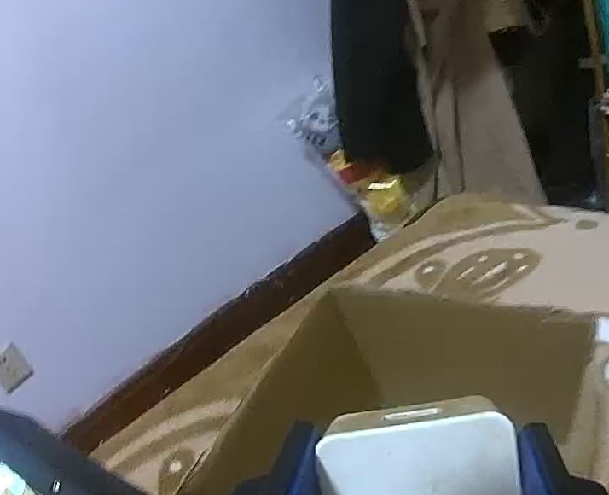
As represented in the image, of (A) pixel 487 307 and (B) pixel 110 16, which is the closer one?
(A) pixel 487 307

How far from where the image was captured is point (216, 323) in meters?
1.282

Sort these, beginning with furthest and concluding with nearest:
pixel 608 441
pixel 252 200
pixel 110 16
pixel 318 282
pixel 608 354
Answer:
1. pixel 318 282
2. pixel 252 200
3. pixel 110 16
4. pixel 608 354
5. pixel 608 441

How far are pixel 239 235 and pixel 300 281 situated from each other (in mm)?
214

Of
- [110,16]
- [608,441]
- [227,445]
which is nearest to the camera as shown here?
[227,445]

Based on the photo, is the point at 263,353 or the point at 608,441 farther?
the point at 263,353

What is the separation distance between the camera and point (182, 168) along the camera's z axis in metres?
1.163

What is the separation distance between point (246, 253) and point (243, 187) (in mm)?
164

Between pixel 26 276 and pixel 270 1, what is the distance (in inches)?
31.94

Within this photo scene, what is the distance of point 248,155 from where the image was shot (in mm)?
1225

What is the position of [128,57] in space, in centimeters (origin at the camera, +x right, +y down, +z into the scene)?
(-39.3, -40.7, 104.4)

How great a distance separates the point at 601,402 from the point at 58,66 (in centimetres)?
110.5

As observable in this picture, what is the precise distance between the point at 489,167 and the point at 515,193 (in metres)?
0.081

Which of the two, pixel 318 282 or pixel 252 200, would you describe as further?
pixel 318 282

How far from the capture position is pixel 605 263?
1.284ft

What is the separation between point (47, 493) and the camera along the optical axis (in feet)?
0.381

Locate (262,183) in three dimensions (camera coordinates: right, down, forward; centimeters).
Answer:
(-10.4, -15.3, 126.5)

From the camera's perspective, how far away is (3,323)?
1030mm

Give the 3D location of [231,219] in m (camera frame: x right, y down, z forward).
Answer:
(-0.175, -0.067, 1.253)

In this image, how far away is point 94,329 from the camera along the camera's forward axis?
3.763ft

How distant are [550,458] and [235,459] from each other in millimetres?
173

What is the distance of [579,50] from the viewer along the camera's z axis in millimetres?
986

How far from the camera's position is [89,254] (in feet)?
3.631
